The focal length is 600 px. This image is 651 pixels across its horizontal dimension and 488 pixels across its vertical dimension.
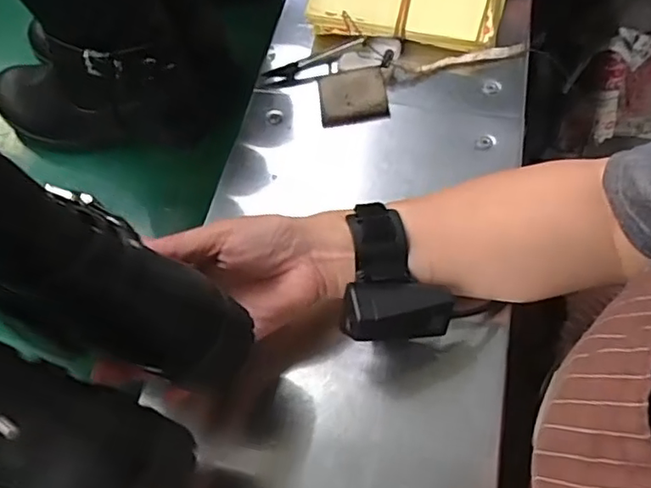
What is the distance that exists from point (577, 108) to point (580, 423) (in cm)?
110.4

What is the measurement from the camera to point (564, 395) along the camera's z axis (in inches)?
10.84

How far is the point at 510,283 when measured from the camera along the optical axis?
0.404m

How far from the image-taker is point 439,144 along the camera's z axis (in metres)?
0.502

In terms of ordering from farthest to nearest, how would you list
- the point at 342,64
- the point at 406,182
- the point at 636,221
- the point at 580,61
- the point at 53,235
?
the point at 580,61 > the point at 342,64 > the point at 406,182 > the point at 636,221 > the point at 53,235

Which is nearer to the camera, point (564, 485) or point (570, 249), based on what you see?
point (564, 485)

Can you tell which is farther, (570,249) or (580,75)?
(580,75)

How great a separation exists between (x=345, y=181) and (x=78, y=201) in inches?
11.53

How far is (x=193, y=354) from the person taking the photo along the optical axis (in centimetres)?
31.9

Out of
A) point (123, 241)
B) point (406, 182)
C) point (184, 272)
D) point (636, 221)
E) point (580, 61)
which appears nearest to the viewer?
point (123, 241)

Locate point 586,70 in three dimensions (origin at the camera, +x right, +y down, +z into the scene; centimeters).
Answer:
(51.6, -34.3, 115.8)

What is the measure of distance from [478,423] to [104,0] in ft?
2.103

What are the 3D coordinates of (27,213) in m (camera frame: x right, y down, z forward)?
(-0.120, -0.013, 0.244)

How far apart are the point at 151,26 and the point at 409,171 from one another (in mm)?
230

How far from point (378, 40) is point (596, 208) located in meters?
0.261

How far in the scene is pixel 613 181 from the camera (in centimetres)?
38.3

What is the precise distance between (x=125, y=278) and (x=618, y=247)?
12.07 inches

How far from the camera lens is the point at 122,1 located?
43.0 cm

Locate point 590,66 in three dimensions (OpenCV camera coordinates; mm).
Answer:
(520, -348, 1151)

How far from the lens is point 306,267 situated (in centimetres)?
38.5

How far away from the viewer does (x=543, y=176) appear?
0.415 m

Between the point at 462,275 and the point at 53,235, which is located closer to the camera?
the point at 53,235

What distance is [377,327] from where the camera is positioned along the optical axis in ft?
1.179
